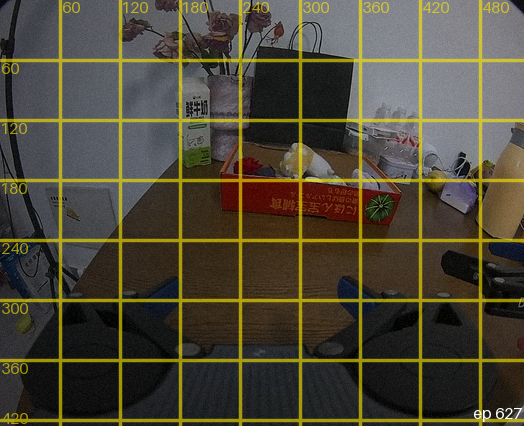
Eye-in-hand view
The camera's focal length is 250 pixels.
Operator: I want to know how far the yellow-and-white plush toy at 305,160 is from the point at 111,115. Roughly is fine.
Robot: Around 678 mm.
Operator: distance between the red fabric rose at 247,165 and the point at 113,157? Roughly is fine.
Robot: Around 606 mm.
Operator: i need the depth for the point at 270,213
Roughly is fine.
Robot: Around 433 mm.
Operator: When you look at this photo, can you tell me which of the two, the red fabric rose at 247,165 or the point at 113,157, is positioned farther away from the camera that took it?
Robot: The point at 113,157.
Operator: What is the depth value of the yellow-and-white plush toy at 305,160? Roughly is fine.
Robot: Around 532 mm.
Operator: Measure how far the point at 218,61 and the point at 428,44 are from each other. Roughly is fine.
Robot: Around 706 mm.
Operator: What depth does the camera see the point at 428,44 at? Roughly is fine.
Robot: Around 512 mm.
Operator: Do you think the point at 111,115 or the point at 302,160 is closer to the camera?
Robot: The point at 302,160.
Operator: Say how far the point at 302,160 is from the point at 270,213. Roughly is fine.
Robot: Around 171 mm.
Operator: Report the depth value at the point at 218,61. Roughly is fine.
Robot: Around 510 mm.
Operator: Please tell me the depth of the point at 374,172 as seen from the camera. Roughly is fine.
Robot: Around 514 mm.
